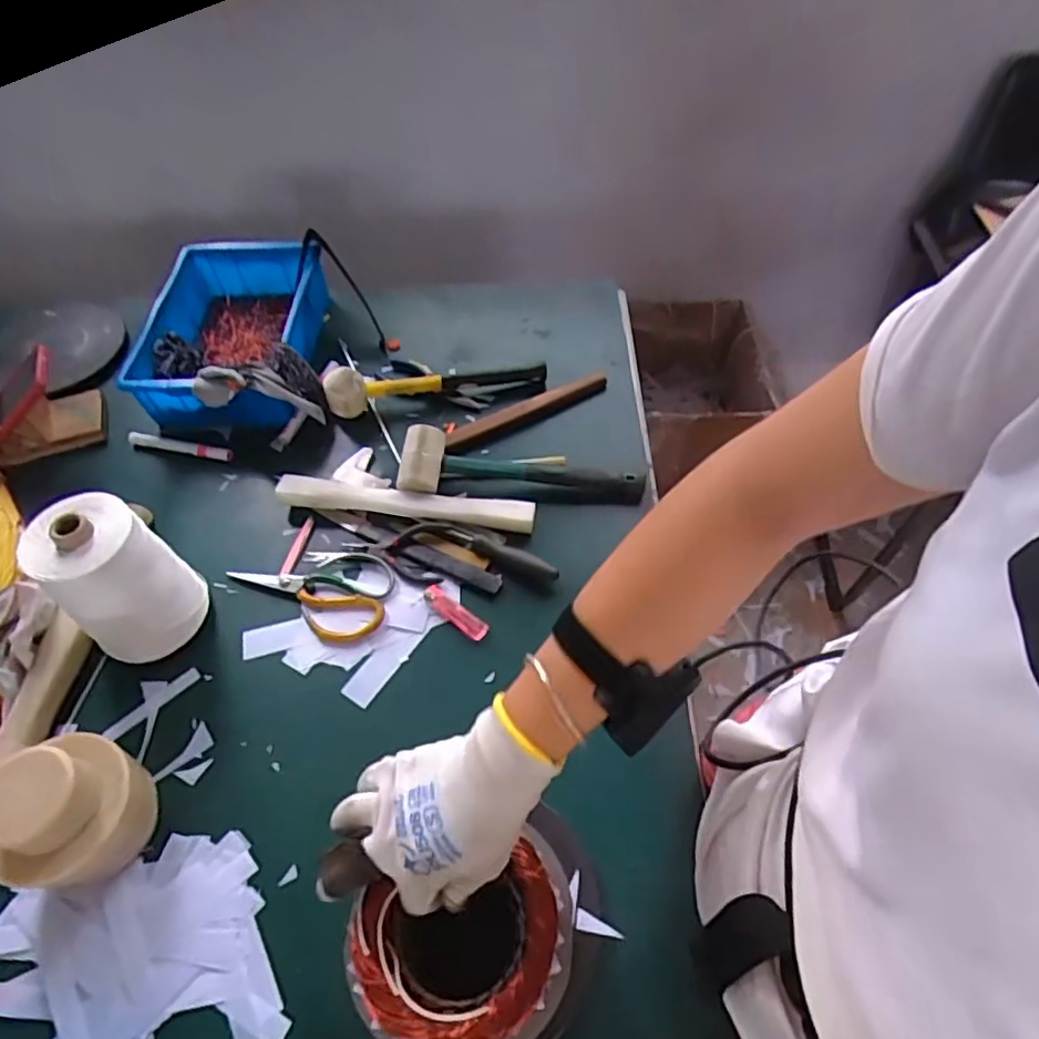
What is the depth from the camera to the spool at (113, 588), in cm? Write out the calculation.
Edge pixels: (44, 508), (185, 645)
Physical size parallel to the image plane ≈ 18.9 cm
Size in pixels = sqrt((185 - 44)^2 + (645 - 508)^2) = 197 px
Focal length ≈ 670 px
Depth = focal length * physical size / size in pixels = 670 * 18.9 / 197 = 64.3 cm
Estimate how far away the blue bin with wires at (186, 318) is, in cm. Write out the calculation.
Edge pixels: (137, 335), (320, 335)
Physical size parallel to the image plane ≈ 25.0 cm
Size in pixels = 320 - 137 = 183 px
Depth = focal length * physical size / size in pixels = 670 * 25.0 / 183 = 91.5 cm
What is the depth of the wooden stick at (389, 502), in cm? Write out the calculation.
Edge pixels: (275, 489), (533, 518)
Physical size parallel to the image plane ≈ 29.9 cm
Size in pixels = sqrt((533 - 275)^2 + (518 - 489)^2) = 260 px
Depth = focal length * physical size / size in pixels = 670 * 29.9 / 260 = 77.0 cm
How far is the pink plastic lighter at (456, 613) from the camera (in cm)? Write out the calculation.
Edge pixels: (425, 589), (484, 637)
Physical size parallel to the image plane ≈ 8.1 cm
Size in pixels = sqrt((484 - 425)^2 + (637 - 589)^2) = 76 px
Depth = focal length * physical size / size in pixels = 670 * 8.1 / 76 = 71.4 cm
